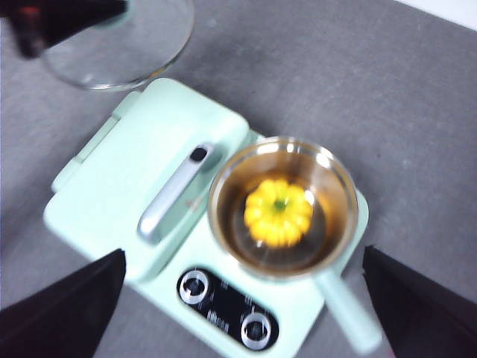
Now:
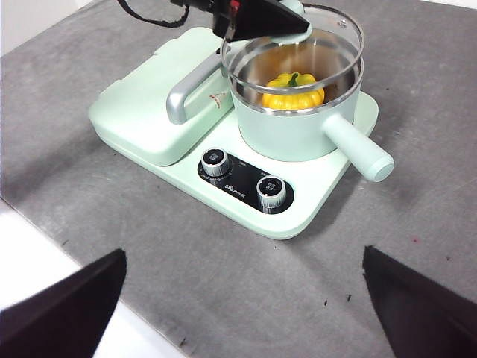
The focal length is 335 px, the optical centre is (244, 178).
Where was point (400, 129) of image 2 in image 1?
[388, 215]
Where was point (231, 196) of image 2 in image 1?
[214, 328]
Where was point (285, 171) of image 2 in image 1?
[269, 297]
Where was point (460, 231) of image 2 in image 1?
hidden
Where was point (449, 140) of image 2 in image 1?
[436, 232]
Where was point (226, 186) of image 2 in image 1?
[209, 313]
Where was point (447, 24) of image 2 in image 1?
[453, 59]
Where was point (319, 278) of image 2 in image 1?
out of view
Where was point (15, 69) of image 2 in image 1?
out of view
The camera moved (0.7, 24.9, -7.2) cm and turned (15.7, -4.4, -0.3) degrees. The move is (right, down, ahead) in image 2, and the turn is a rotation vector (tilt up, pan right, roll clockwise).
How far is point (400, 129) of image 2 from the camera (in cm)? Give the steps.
Match in image 1: (388, 215)
Lens distortion: small
With the camera's turn undone = (388, 215) rotated by (-15.7, 4.4, 0.3) degrees = (431, 318)
Shift in y = 318 - 129 = 189 px
Pixels from centre = 318 - 178 = 140 px
Depth = (focal length · move down - pixels from centre · move ahead) / shift = (335 · 24.9 - 140 · (-7.2)) / 189 = (8341.5 - (-1008)) / 189 = 9349.5 / 189 = 49.5 cm
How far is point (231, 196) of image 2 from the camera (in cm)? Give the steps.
Match in image 1: (214, 328)
Lens distortion: small
With the camera's turn undone = (214, 328) rotated by (-15.7, 4.4, 0.3) degrees = (236, 456)
Shift in y = 456 - 196 = 260 px
Pixels from centre = 456 - 178 = 278 px
Depth = (focal length · move down - pixels from centre · move ahead) / shift = (335 · 24.9 - 278 · (-7.2)) / 260 = (8341.5 - (-2001.6)) / 260 = 10343.1 / 260 = 39.8 cm
